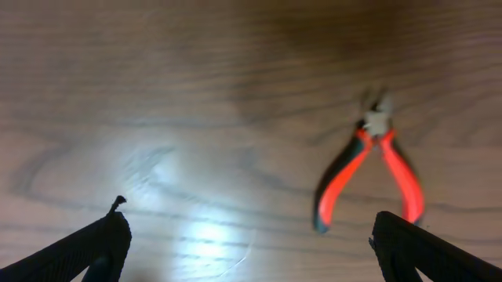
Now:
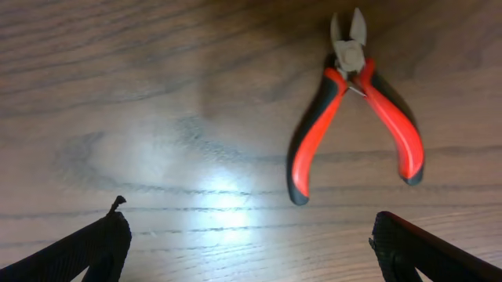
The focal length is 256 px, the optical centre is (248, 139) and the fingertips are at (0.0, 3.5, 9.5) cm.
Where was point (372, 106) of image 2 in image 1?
[388, 162]
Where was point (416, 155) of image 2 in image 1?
[418, 205]
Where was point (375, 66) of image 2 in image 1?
[394, 133]
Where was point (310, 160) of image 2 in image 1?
[336, 197]
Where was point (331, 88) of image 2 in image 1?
[358, 144]
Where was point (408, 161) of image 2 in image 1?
[411, 209]
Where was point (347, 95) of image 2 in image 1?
[370, 152]
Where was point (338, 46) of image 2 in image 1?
[368, 115]
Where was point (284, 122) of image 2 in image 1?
[317, 164]
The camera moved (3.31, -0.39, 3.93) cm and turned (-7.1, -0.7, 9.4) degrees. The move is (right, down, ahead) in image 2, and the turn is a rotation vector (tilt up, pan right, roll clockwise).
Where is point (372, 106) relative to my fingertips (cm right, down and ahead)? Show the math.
Same point in image 1: (388, 162)
Lens distortion: small
Without the rotation = (388, 162) rotated by (7.1, 0.7, -9.4) degrees = (392, 107)
Parallax in x = 392 - 372 = 20 px
Pixels from centre = 392 - 248 = 144 px
Depth = (focal length * move right - pixels from centre * move ahead) / parallax = (256 * 3.31 - 144 * 3.93) / 20 = (847.36 - 565.92) / 20 = 281.44 / 20 = 14.1 cm
Right of the camera = (x - centre x) * depth / focal length = (372 - 248) * 14.1 / 256 = 6.8 cm
Down from the camera = (y - centre y) * depth / focal length = (106 - 139) * 14.1 / 256 = -1.8 cm
Offset = (right, down, depth) - fingertips = (6.8, -1.8, 14.1) - (0.0, 3.5, 9.5) = (6.8, -5.3, 4.6) cm
Between the fingers? no
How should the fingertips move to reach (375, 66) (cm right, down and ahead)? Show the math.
Same point in image 1: (394, 133)
Lens distortion: small
Without the rotation = (394, 133) rotated by (7.1, 0.7, -9.4) degrees = (395, 76)
Parallax in x = 395 - 375 = 20 px
Pixels from centre = 395 - 248 = 147 px
Depth = (focal length * move right - pixels from centre * move ahead) / parallax = (256 * 3.31 - 147 * 3.93) / 20 = (847.36 - 577.71) / 20 = 269.65 / 20 = 13.5 cm
Right of the camera = (x - centre x) * depth / focal length = (375 - 248) * 13.5 / 256 = 6.7 cm
Down from the camera = (y - centre y) * depth / focal length = (66 - 139) * 13.5 / 256 = -3.8 cm
Offset = (right, down, depth) - fingertips = (6.7, -3.8, 13.5) - (0.0, 3.5, 9.5) = (6.7, -7.3, 4.0) cm
Between the fingers? no
